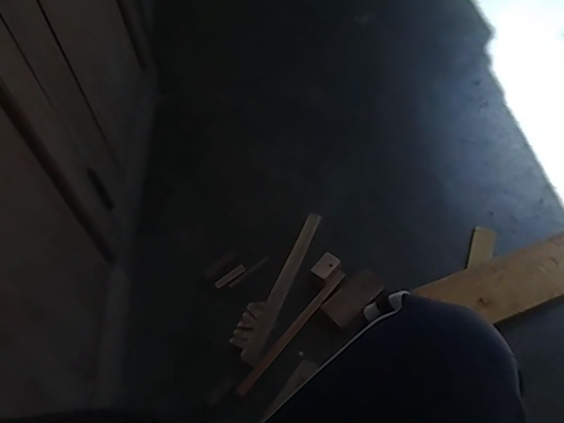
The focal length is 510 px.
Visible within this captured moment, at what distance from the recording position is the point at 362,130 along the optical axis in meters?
1.250

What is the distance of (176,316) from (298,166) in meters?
0.466

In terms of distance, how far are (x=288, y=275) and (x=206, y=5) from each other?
3.297 ft

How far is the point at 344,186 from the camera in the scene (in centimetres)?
119.1

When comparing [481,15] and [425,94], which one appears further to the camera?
[481,15]

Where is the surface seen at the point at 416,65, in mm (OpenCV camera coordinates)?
(341, -373, 1329)

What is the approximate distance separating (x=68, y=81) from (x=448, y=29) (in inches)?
40.36

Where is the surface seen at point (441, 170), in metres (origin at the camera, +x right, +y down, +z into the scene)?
(0.363, -0.093, 1.193)

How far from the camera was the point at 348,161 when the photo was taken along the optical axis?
4.033ft

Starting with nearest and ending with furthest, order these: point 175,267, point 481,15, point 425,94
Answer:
point 175,267 < point 425,94 < point 481,15

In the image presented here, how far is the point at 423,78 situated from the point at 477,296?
1.966 ft

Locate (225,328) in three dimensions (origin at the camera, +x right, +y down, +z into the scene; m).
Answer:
(-0.108, 0.225, 0.971)

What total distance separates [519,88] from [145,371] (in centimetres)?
110.6

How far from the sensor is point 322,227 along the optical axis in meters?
1.087

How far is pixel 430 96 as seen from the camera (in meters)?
1.282

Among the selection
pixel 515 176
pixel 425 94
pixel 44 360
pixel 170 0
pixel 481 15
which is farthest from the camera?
pixel 170 0

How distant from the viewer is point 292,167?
1233 millimetres

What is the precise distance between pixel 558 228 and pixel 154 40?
1.206 meters

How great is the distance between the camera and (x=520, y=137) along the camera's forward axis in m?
1.224

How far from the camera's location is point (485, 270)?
39.00 inches

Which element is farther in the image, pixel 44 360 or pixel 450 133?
pixel 450 133

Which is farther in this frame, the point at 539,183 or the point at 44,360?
the point at 539,183

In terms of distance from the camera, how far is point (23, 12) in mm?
709
